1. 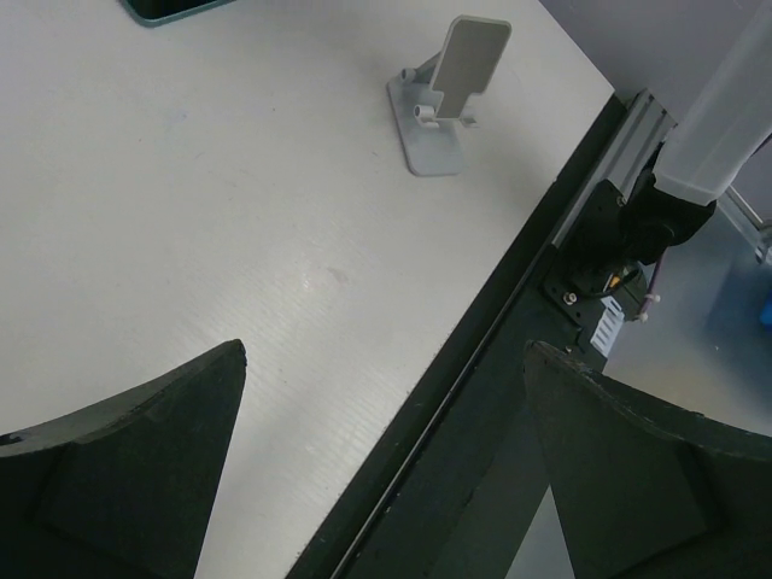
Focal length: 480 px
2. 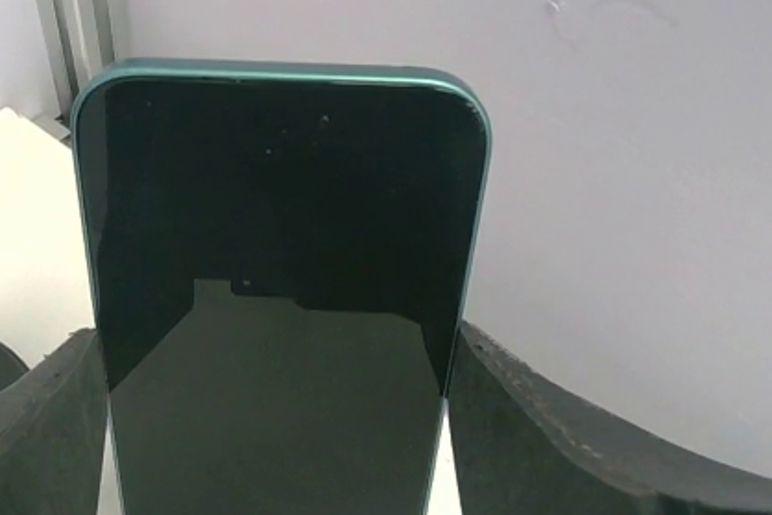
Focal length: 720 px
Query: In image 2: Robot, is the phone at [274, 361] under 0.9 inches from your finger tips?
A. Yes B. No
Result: A
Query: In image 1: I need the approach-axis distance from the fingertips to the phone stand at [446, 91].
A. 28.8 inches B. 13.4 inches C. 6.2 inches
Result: B
